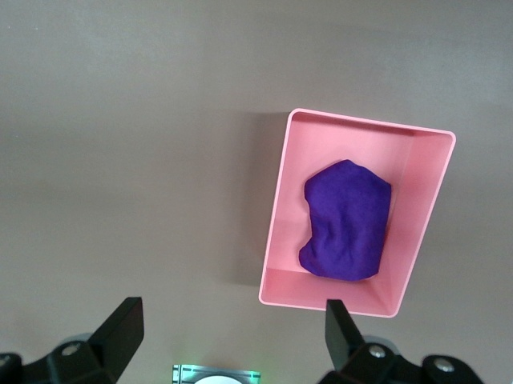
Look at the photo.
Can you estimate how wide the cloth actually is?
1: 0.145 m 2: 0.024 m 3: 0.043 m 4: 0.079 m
1

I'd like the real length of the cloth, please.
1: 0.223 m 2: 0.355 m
1

